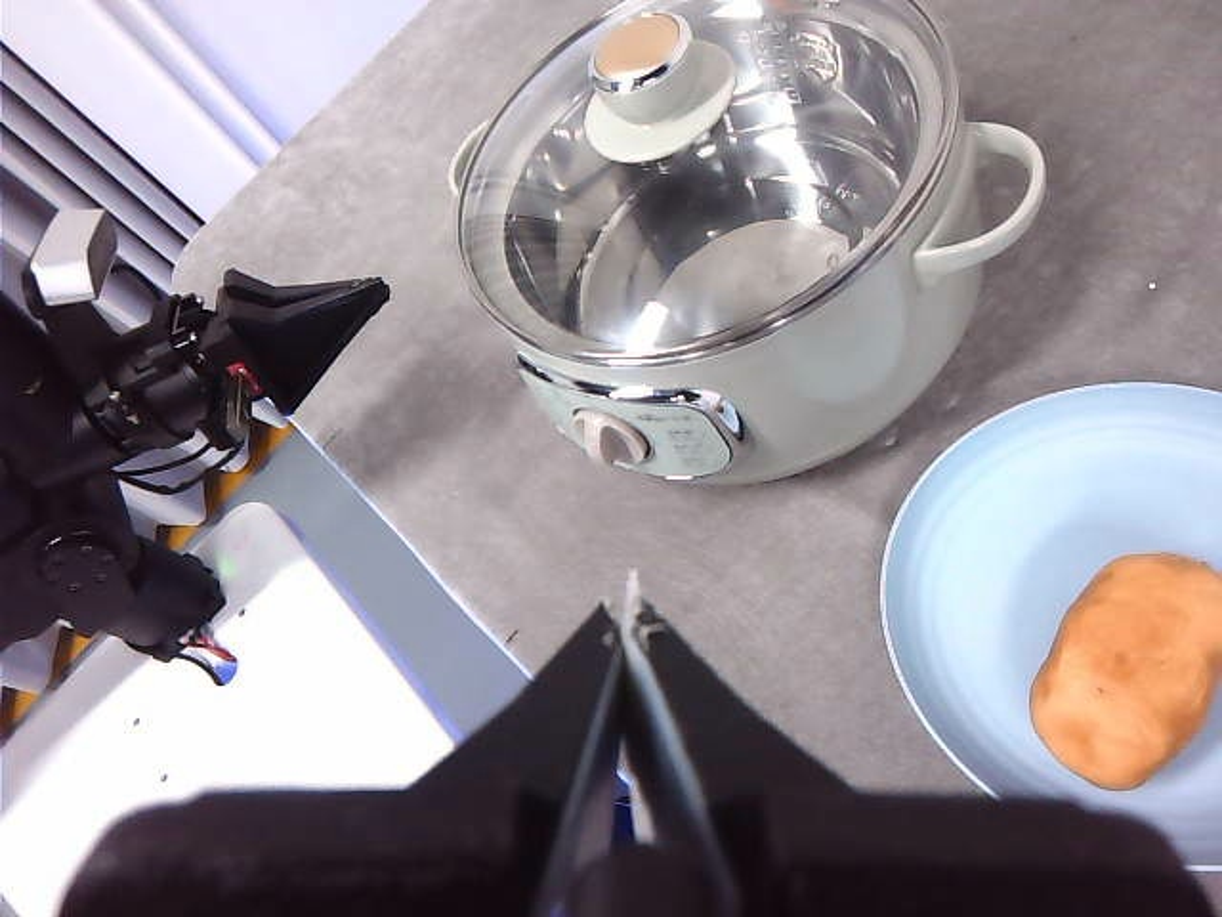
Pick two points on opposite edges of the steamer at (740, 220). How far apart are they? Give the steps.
True size ≈ 24.2 cm
Edge pixels: (531, 391), (949, 52)
Size in the image = √((949 − 531)² + (391 − 52)²) = 538 px
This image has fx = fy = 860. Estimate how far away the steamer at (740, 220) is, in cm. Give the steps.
Depth = focal length × true size ÷ size in the image = 860 × 24.2 ÷ 538 = 38.7 cm
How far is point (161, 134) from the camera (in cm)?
128.8
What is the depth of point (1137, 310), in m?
0.43
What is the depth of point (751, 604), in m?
0.43
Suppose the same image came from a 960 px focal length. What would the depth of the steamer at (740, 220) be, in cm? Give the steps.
Depth = focal length × true size ÷ size in the image = 960 × 24.2 ÷ 538 = 43.2 cm
